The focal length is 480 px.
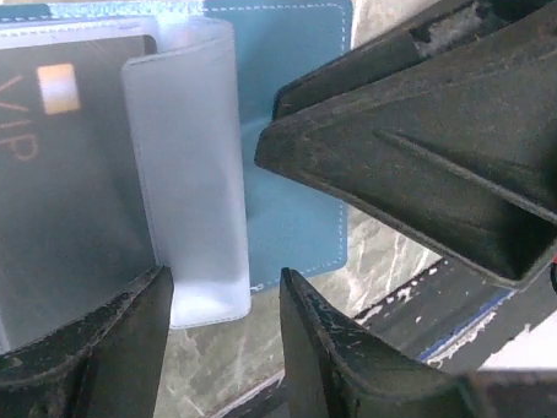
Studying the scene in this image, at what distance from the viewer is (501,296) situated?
320 millimetres

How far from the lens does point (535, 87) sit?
0.359 feet

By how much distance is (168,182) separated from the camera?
0.138 metres

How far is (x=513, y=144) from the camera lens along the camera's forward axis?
4.67 inches

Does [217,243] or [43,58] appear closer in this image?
[43,58]

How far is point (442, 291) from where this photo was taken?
0.279 metres

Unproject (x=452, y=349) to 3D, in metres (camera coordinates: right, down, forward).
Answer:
(0.107, 0.088, 0.303)

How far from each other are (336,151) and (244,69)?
47mm

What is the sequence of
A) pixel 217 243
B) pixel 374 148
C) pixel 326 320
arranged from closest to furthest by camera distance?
pixel 326 320, pixel 374 148, pixel 217 243

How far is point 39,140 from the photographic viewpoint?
12.1 centimetres

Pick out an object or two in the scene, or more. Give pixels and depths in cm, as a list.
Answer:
- dark grey credit card (36, 169): 12.3 cm
- card holder (298, 45): 16.5 cm

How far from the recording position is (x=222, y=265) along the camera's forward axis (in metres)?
0.154

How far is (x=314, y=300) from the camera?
122 millimetres

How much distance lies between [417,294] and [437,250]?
0.471 ft

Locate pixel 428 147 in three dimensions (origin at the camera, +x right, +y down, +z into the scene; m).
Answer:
(0.037, -0.015, 0.124)

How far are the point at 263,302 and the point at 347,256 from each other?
0.043 metres

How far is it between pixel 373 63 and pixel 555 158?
0.057 metres

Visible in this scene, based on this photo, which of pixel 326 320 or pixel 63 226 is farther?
pixel 63 226
